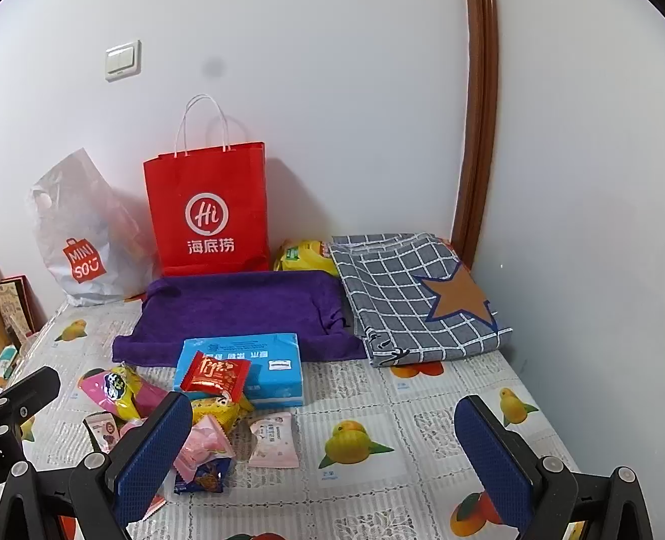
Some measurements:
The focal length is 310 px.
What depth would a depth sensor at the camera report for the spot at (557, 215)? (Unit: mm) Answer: ~458 mm
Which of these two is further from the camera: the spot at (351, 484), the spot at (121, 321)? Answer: the spot at (121, 321)
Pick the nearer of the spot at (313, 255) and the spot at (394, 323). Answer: the spot at (394, 323)
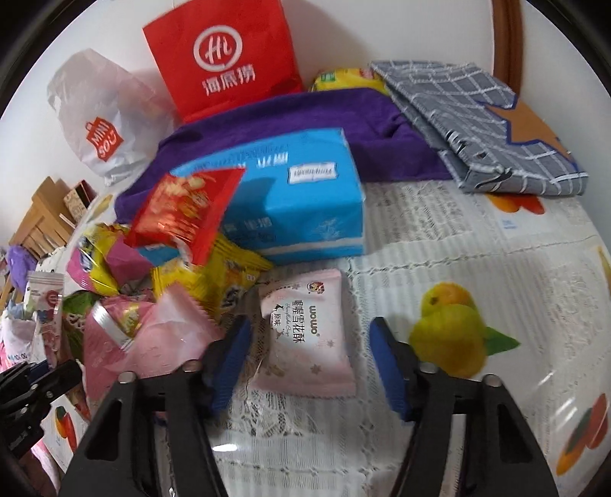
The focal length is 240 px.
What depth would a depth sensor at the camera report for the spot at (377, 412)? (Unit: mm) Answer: ~98 mm
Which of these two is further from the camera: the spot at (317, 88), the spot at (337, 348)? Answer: the spot at (317, 88)
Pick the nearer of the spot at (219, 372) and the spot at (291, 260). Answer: the spot at (219, 372)
